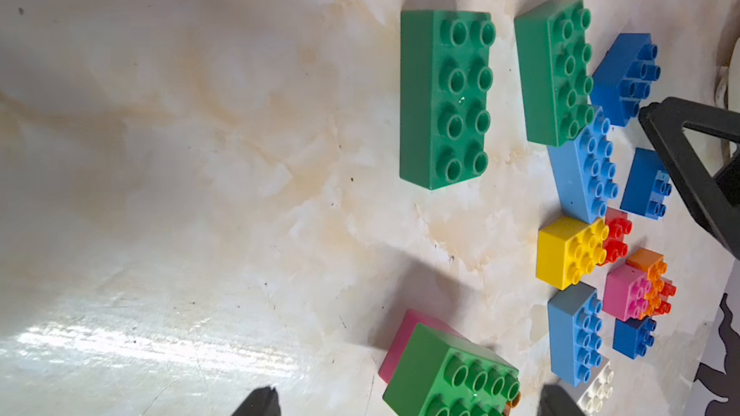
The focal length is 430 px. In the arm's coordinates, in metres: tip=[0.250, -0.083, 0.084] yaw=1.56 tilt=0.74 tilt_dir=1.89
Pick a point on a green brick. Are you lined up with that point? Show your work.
Green brick: pixel (449, 381)
Going straight down, the gripper lands at: (264, 286)
Error right in the picture ~ 0.053 m
Error up in the picture ~ -0.039 m
Picture right, in the arm's axes = (cos(yaw), sin(yaw)) = (cos(1.56), sin(1.56)) = (0.011, 1.000)
Picture up, in the arm's axes = (-sin(yaw), cos(yaw)) = (-1.000, 0.011)
Move = error right * picture right + error up * picture up = 0.053 * (0.011, 1.000) + (-0.039) * (-1.000, 0.011) = (0.040, 0.053) m
New position = tip + move = (0.250, -0.083) + (0.040, 0.053) = (0.290, -0.030) m
Length of the move = sqrt(0.040**2 + 0.053**2) = 0.066 m
Lined up (within 0.02 m)? 0.066 >= 0.02, so no
